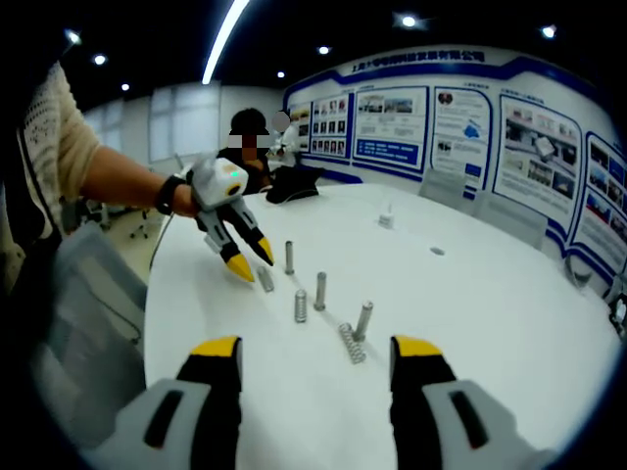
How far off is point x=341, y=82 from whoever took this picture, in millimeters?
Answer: 2569
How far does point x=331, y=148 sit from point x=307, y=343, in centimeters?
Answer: 345.7
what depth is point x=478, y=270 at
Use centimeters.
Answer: 36.8
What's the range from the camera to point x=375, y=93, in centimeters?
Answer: 215.9
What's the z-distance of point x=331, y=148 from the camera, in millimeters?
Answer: 3217
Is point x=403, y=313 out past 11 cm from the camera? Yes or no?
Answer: Yes
